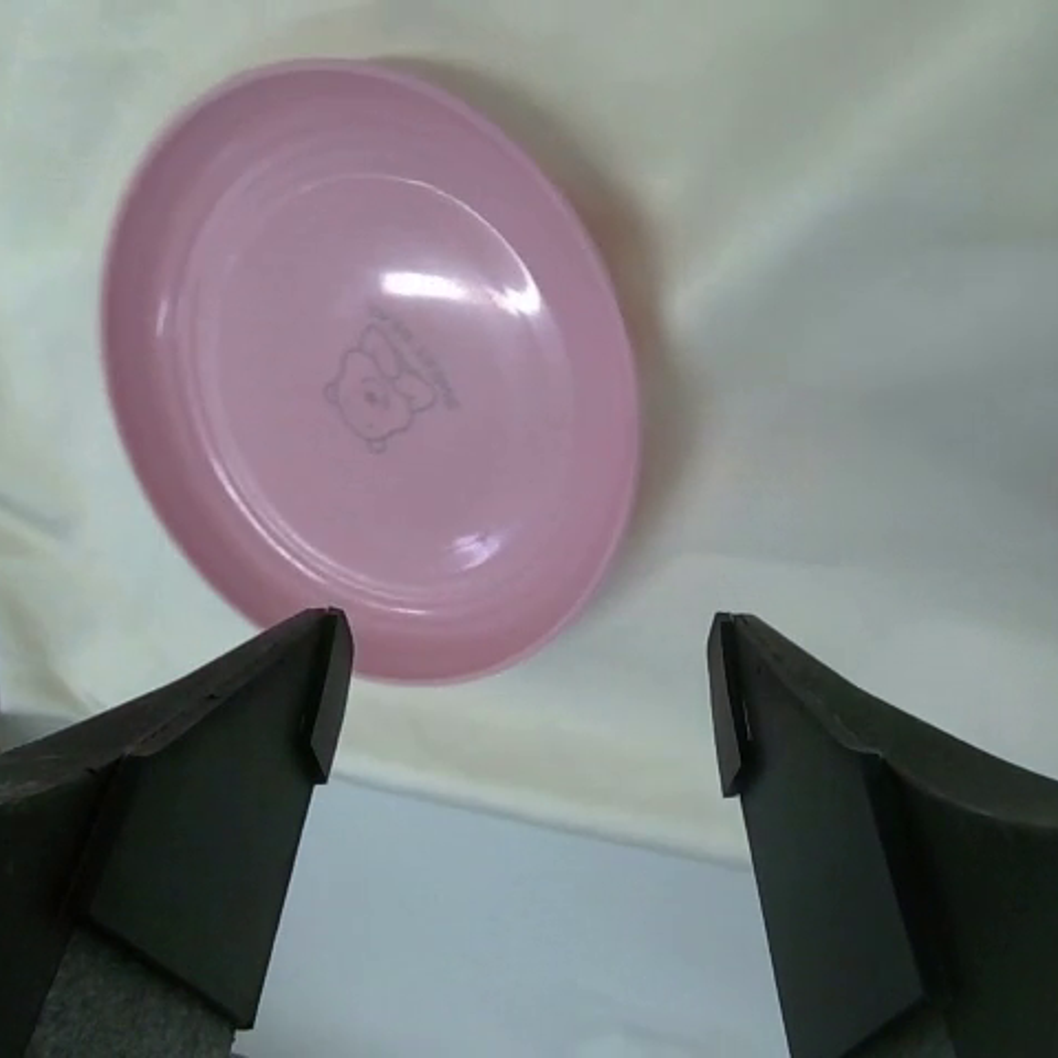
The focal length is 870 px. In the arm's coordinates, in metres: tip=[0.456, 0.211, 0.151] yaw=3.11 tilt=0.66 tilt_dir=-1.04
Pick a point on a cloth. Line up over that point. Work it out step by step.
Cloth: at (920, 241)
Going straight down, the gripper lands at: (707, 460)
Gap right in the picture ~ 0.052 m
Gap up in the picture ~ 0.064 m
Picture right, in the arm's axes = (cos(yaw), sin(yaw)) = (cos(3.11), sin(3.11)) = (-1.000, 0.032)
Picture up, in the arm's axes = (-sin(yaw), cos(yaw)) = (-0.032, -1.000)
Move = gap right * picture right + gap up * picture up = 0.052 * (-1.000, 0.032) + 0.064 * (-0.032, -1.000) = (-0.054, -0.062) m
New position = tip + move = (0.456, 0.211) + (-0.054, -0.062) = (0.402, 0.149) m
Length of the move = sqrt((-0.054)**2 + (-0.062)**2) = 0.082 m
Already lined up (within 0.02 m)? 0.082 >= 0.02, so no
